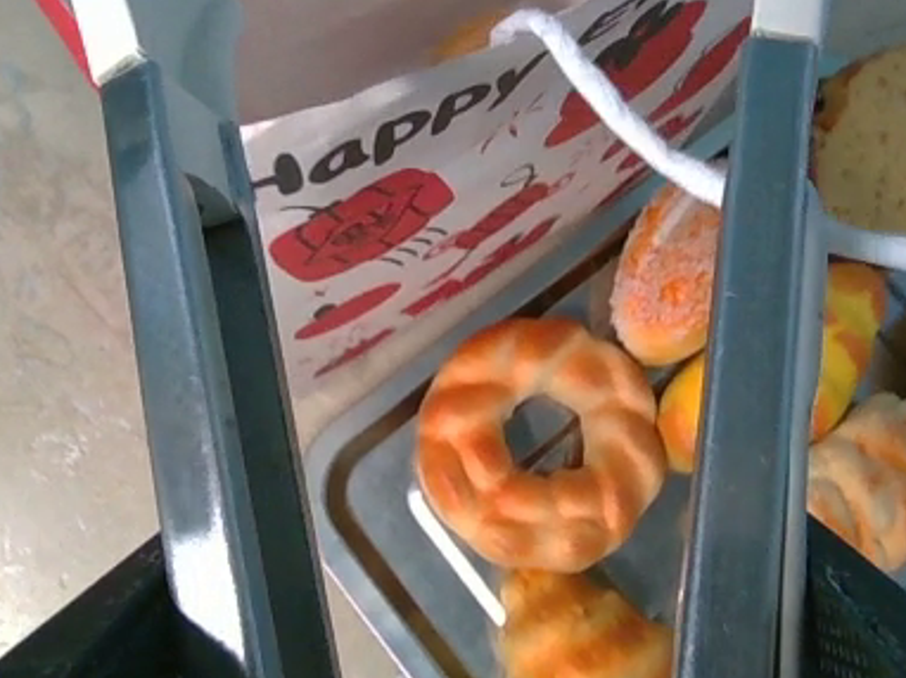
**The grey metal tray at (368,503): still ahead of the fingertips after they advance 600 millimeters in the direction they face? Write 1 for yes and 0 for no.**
0

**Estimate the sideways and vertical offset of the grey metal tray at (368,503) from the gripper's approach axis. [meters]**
left 0.051, down 0.210

